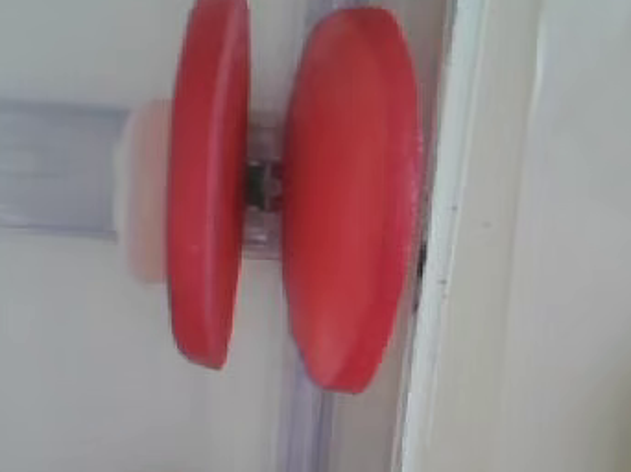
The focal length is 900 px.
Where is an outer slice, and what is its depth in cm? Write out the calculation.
Pixel: (353, 129)
Opposite edges: (346, 389), (356, 10)
Apparent size = sqrt((356 - 346)^2 + (389 - 10)^2) = 379 px
True size ≈ 7.5 cm
Depth = focal length * true size / apparent size = 900 * 7.5 / 379 = 17.8 cm
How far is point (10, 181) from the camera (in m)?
0.244
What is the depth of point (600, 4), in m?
0.233
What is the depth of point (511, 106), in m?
0.239
